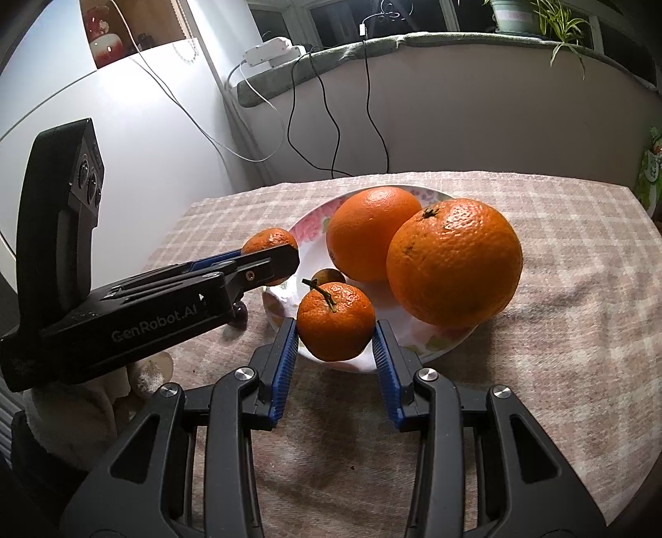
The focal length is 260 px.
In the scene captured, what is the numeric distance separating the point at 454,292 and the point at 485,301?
0.015 m

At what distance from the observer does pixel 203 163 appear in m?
0.523

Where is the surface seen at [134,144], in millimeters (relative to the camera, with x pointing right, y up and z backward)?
(-388, 229, -346)

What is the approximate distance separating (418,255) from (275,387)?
7.9 centimetres

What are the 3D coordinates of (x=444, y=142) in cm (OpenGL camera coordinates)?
(25.5, 27.1, -49.5)

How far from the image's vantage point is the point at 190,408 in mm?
61

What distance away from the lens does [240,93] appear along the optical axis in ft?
1.704

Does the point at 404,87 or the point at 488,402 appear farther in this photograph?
the point at 404,87

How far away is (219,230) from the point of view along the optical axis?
35.0 cm

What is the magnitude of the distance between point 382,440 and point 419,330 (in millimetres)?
71

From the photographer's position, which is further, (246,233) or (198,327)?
(246,233)

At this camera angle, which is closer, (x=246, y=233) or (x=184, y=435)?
(x=184, y=435)

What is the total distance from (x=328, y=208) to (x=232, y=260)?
139 mm

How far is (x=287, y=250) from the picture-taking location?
142 millimetres

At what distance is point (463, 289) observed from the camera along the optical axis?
0.316 feet

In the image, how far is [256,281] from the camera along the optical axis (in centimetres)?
12.4

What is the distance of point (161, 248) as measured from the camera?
1.269 feet

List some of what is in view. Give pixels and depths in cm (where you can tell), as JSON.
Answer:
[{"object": "stemmed mandarin", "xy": [335, 321], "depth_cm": 10.4}, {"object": "floral plate", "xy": [315, 215], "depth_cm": 24.1}, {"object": "small brown fruit", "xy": [329, 275]}]
